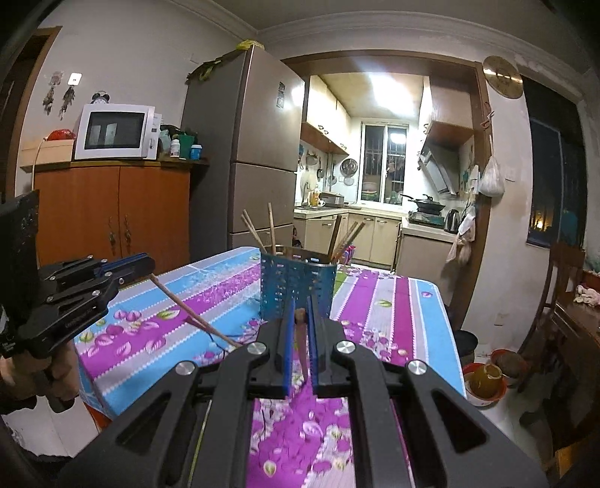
Depth of pixel [285, 190] from the viewer (metres)?
1.39 meters.

How far off is pixel [308, 245] from whoever took this picture (metres)?
It's 2.04 meters away.

How far does pixel [200, 96] sit from pixel [285, 190] (metres)?
About 0.84 meters, straight-line.

Is pixel [344, 98] nearer the camera than pixel [200, 96] is? (Y/N)
N

How far does pixel [344, 98] sit from pixel [216, 261] (metres)?
About 2.89 meters, straight-line.

For the log: distance between pixel [308, 245] and pixel [489, 193] (metres)?
Just about 1.52 meters.

Find the depth of pixel [216, 261]. Use metres.
0.76 meters or so.

Depth reading at pixel [418, 214] (metres)?
I'd say 2.02 meters.

